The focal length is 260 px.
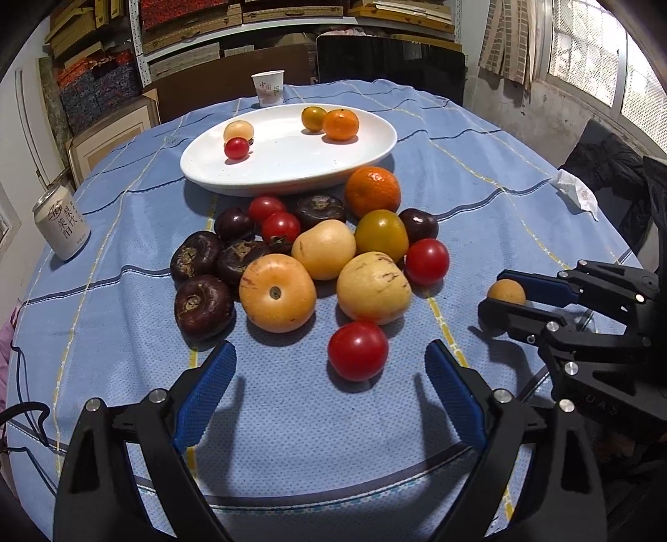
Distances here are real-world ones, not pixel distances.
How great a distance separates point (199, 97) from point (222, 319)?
1.382m

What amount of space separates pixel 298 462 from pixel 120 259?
23.6cm

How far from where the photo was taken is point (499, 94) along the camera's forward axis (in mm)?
1034

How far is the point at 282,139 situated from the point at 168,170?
17.7cm

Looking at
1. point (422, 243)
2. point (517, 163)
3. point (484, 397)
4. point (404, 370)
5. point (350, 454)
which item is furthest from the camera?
point (517, 163)

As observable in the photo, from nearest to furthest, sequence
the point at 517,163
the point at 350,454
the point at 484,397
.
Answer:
1. the point at 484,397
2. the point at 350,454
3. the point at 517,163

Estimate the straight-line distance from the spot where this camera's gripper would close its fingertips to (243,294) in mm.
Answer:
52

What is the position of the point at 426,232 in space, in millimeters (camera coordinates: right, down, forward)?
(69, -30, 173)

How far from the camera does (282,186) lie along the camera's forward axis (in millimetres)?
193

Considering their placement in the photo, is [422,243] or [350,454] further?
[422,243]

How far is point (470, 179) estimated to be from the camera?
25.6 centimetres

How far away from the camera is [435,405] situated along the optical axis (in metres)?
0.115

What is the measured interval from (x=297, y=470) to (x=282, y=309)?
8.4 centimetres

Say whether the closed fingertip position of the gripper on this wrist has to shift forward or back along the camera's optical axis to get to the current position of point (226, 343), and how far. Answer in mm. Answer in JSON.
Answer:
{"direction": "back", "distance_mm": 25}

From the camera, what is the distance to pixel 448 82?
1.170 metres

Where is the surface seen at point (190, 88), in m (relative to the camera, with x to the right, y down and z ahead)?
(-0.710, -0.951, 0.905)

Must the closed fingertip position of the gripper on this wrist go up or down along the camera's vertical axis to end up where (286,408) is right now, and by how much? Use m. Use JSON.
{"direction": "down", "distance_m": 0.034}

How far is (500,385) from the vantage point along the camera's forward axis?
0.115m

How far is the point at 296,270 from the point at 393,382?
8.0 cm

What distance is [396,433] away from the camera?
10.7 cm

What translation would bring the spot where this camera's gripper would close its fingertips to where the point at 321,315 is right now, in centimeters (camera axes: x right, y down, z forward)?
(-0.5, -1.0, 2.4)

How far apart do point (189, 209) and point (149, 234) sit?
0.050m

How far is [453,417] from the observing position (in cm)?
7.7

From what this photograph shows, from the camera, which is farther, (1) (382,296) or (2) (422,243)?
(2) (422,243)

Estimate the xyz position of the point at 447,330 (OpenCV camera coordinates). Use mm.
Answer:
(72, 34, 144)

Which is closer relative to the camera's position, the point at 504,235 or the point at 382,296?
the point at 382,296

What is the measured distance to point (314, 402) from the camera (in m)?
0.121
